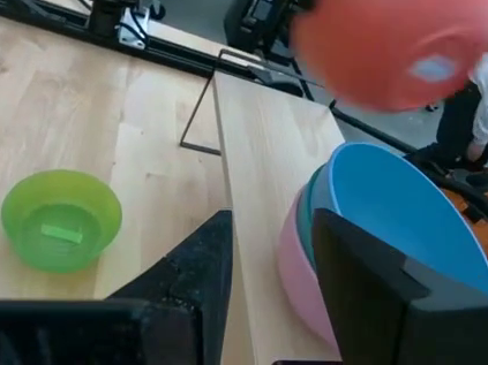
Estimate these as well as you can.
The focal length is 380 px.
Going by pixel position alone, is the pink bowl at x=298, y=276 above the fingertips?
no
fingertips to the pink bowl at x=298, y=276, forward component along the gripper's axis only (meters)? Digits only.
0.129
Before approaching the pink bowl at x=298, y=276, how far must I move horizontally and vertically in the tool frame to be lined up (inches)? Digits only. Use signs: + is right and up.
[+1.5, -4.6]
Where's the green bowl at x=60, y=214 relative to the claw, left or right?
left
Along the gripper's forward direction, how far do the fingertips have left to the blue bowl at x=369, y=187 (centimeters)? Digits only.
19.4
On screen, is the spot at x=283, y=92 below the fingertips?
no
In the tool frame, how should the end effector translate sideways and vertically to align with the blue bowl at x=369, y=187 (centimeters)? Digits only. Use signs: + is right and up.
[+10.6, -7.6]
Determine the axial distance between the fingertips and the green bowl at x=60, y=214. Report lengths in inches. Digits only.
11.4
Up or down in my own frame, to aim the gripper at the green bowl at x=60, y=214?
down
